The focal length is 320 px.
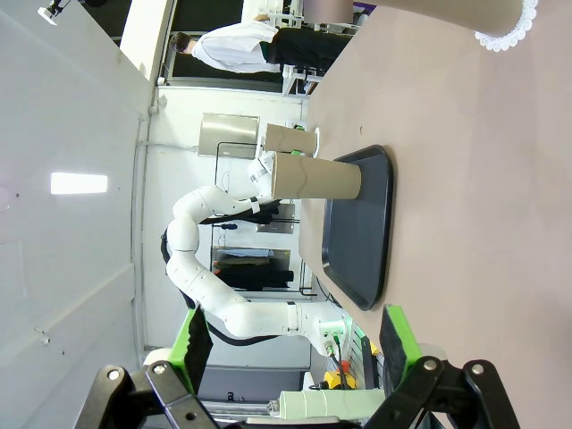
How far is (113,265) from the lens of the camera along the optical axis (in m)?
3.308

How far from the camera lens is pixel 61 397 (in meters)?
2.033

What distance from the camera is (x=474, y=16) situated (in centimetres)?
19.9

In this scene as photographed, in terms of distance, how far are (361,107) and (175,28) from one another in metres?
4.555

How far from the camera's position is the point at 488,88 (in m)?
0.244

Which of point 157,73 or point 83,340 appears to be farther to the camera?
point 157,73

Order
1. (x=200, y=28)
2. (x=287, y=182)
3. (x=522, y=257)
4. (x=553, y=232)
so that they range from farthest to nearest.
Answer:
(x=200, y=28)
(x=287, y=182)
(x=522, y=257)
(x=553, y=232)

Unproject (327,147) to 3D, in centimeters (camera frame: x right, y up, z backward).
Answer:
(9.7, 19.7, -83.2)

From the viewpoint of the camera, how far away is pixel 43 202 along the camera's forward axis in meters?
2.015

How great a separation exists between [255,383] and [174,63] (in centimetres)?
504.2

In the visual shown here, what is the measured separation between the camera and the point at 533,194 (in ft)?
0.651

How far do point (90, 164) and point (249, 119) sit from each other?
2.256 meters

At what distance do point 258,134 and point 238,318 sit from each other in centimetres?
370.4

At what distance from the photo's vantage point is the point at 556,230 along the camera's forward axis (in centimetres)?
17.4

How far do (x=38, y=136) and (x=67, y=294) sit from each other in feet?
4.562

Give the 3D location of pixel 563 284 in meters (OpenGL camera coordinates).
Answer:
(0.186, -0.042, -0.163)

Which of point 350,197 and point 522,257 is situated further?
point 350,197

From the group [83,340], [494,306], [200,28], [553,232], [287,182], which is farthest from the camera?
[200,28]

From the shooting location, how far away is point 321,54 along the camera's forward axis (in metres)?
2.207

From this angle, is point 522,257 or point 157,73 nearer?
point 522,257

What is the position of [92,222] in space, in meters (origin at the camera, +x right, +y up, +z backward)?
(-1.985, 0.001, -2.834)

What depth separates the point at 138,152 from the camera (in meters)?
3.874

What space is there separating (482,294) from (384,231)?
0.697 feet
